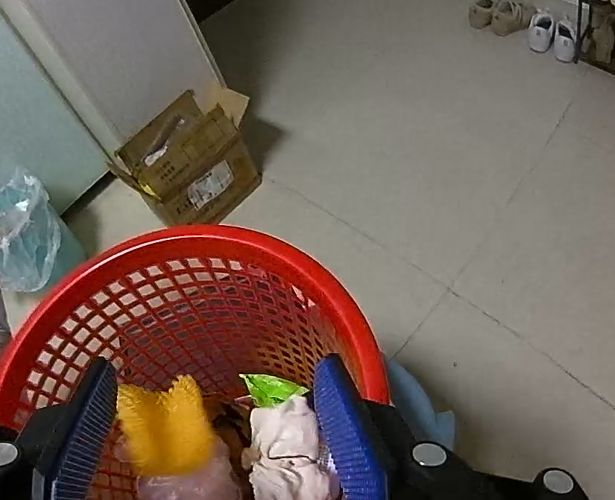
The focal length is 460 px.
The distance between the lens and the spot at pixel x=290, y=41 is 62.6 inches.
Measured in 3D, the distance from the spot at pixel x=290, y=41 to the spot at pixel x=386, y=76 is 18.1 inches.
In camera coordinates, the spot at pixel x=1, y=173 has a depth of 40.7 inches.
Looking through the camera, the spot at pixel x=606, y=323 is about 30.5 inches away.
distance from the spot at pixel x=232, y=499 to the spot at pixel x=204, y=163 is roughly 34.4 inches
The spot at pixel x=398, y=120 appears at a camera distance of 47.8 inches.
